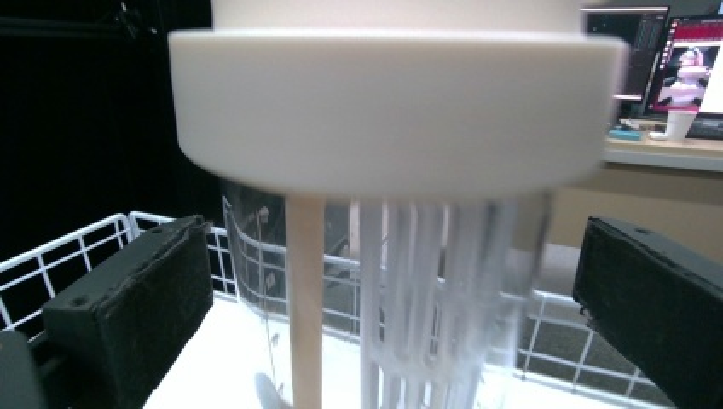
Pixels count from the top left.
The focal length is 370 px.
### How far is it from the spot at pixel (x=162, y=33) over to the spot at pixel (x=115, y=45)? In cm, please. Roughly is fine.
about 15 cm

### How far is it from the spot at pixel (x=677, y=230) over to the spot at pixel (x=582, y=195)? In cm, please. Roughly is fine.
about 33 cm

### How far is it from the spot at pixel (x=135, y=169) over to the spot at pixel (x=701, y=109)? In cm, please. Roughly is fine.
about 214 cm

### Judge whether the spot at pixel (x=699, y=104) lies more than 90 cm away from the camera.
yep

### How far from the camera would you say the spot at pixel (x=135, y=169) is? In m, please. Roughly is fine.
about 1.22 m

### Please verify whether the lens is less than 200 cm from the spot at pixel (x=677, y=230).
yep

